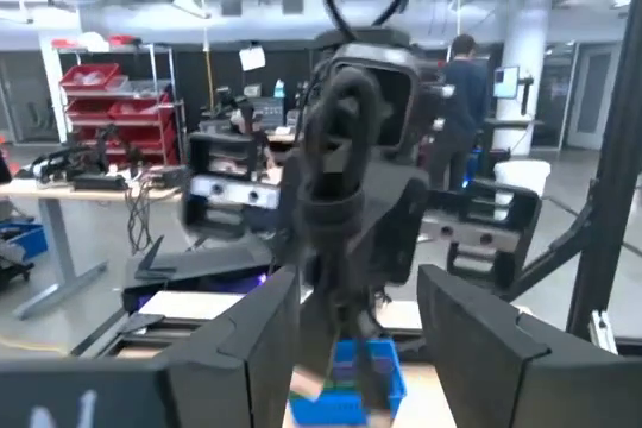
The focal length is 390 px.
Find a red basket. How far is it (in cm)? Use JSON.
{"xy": [70, 82], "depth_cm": 421.0}
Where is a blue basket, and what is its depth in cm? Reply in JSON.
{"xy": [335, 409], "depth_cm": 46.5}
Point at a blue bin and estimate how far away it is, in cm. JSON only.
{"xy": [31, 239], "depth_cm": 278.6}
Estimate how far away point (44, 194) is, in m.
1.90
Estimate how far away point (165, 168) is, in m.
2.09
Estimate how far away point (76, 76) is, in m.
4.25
